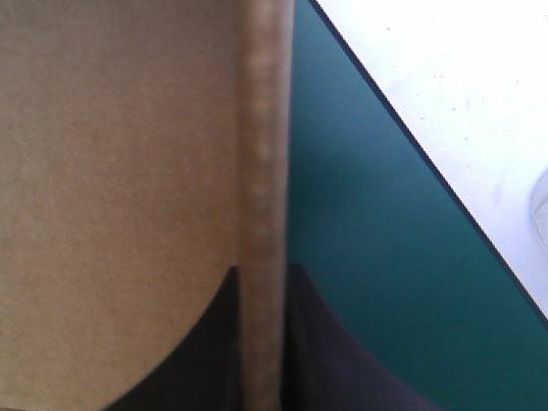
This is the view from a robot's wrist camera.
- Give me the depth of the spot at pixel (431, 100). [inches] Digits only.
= 12.8
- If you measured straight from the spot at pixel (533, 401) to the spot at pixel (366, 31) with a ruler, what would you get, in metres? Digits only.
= 0.220
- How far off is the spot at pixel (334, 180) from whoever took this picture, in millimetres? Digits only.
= 210
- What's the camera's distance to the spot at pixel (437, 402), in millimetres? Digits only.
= 233
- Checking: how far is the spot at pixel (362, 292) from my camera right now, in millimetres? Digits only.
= 222
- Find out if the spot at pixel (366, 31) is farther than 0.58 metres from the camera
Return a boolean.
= false
